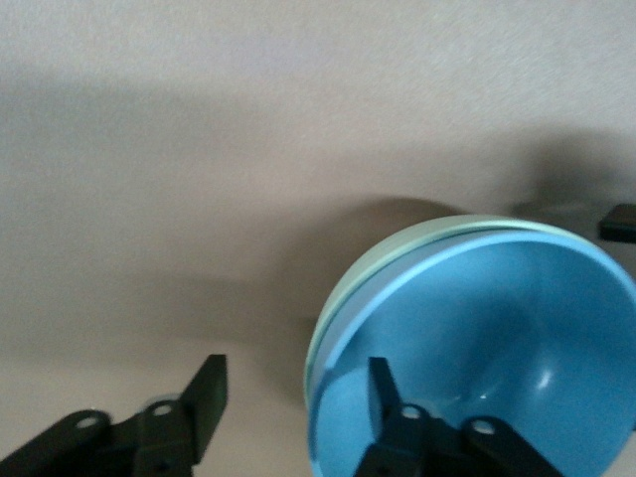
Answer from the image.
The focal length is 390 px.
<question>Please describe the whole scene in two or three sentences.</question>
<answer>Nested bowls, a blue one in front and a pale green one behind it, sit at the lower right against a plain off-white surface. Two black gripper fingers reach in from the bottom edge, one of them over the inside of the blue bowl. Soft shadows fall across the surface, and part of another dark object shows at the right edge.</answer>
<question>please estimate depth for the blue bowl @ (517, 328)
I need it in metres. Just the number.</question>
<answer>0.190</answer>
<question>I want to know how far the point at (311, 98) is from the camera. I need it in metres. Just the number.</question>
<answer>0.163</answer>
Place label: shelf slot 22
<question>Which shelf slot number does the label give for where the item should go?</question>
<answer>The label says it should go in shelf slot 22.</answer>
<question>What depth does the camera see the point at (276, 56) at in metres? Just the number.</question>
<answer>0.156</answer>
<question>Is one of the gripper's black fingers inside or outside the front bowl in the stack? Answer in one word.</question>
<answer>Inside</answer>
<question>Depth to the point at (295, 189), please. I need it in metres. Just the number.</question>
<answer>0.176</answer>
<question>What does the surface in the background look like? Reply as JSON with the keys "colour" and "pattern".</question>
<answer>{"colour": "off-white", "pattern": "plain"}</answer>
